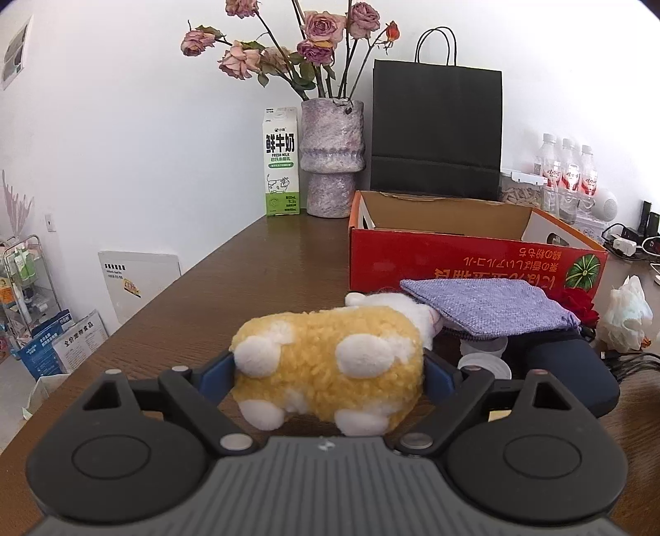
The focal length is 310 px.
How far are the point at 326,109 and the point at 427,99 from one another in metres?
0.19

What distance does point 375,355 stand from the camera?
0.374ft

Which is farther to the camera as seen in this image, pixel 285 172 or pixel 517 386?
pixel 285 172

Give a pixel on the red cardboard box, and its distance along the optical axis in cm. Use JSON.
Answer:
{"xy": [470, 264], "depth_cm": 29.0}

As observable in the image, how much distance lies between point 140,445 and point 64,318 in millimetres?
1637

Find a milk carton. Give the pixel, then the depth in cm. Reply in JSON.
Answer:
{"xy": [281, 161], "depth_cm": 59.7}

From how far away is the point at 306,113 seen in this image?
0.53 meters

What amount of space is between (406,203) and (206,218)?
570mm

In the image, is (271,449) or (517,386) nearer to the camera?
(271,449)

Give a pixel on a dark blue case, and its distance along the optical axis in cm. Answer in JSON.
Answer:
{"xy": [578, 371], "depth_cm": 15.8}

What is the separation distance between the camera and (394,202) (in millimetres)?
457

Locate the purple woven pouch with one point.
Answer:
(487, 307)

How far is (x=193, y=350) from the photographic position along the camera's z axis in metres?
0.24

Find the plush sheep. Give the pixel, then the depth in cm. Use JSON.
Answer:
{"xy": [330, 365], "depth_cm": 12.0}

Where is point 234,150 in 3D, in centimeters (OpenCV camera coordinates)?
(-23.3, -31.5, 70.1)

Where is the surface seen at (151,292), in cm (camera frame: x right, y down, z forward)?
(-61.4, 5.4, 94.6)

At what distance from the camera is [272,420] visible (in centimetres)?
12.7

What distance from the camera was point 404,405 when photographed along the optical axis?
11.6 centimetres

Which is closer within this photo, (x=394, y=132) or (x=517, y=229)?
(x=517, y=229)

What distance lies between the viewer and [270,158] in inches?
23.35

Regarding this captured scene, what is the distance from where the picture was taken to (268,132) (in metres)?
0.57

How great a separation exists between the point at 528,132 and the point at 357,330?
2.328 feet

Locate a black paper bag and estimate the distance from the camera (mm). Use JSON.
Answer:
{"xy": [437, 124], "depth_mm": 498}
